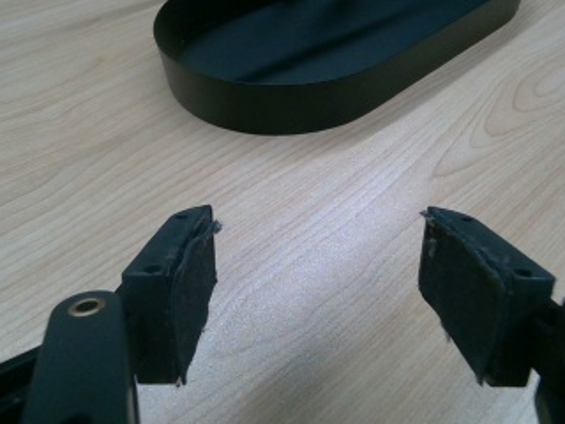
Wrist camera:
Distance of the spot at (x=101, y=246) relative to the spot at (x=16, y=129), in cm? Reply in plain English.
Looks like 11.1 cm.
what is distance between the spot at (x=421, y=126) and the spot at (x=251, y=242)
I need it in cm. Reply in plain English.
The distance is about 11.5 cm.
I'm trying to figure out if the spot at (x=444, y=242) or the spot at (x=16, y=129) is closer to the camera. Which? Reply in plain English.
The spot at (x=444, y=242) is the nearer one.
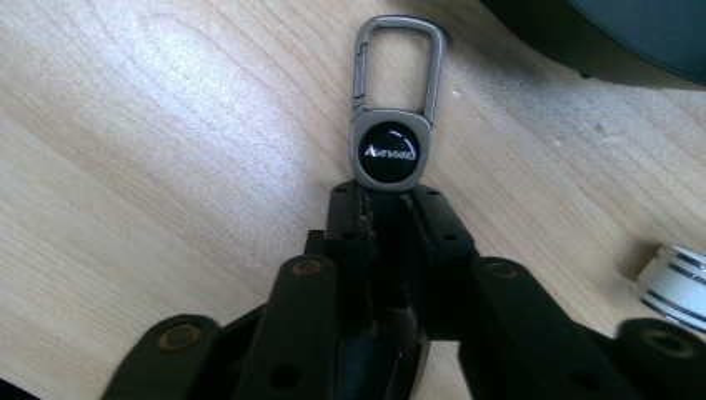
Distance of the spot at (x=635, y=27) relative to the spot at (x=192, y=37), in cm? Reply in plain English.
Looks like 11.0 cm.
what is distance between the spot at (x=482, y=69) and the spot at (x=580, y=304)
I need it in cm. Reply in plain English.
The distance is about 8.3 cm.
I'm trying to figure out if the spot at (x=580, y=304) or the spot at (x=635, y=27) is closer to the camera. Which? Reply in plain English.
The spot at (x=635, y=27) is the nearer one.
